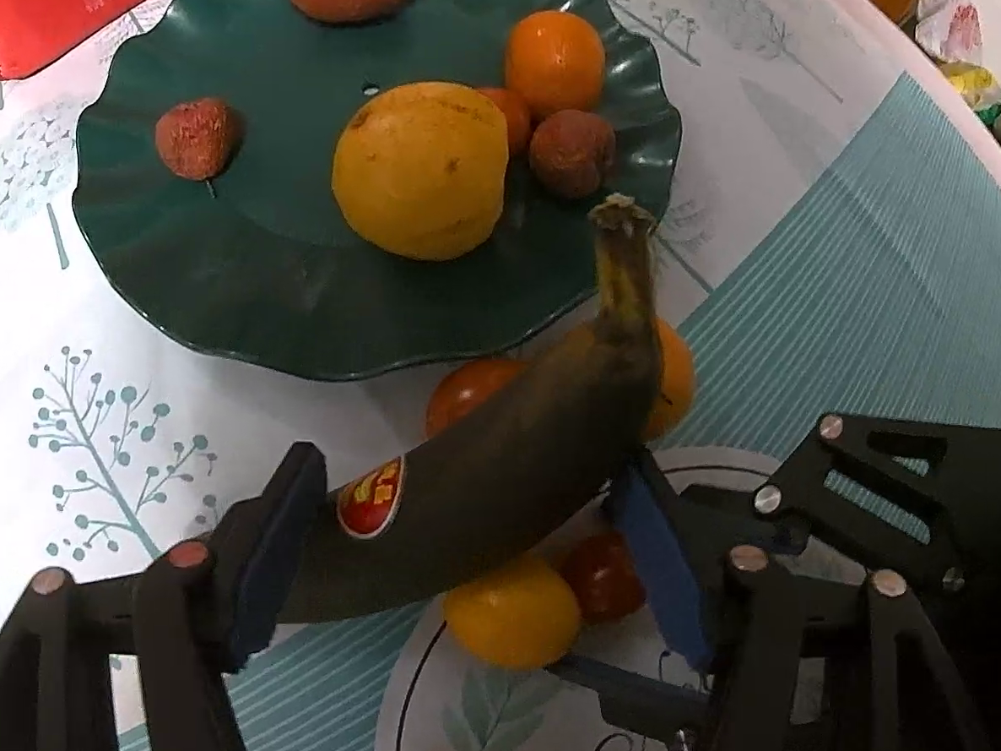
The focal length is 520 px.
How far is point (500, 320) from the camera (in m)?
0.152
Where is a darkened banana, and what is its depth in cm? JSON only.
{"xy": [508, 467], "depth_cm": 10.4}
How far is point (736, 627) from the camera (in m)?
0.060
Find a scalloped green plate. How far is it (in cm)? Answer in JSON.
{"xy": [263, 290], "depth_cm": 15.6}
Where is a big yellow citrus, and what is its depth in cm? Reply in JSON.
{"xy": [419, 171], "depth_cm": 13.3}
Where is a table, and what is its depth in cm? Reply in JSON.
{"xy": [846, 290], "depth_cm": 19.3}
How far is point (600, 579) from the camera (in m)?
0.123
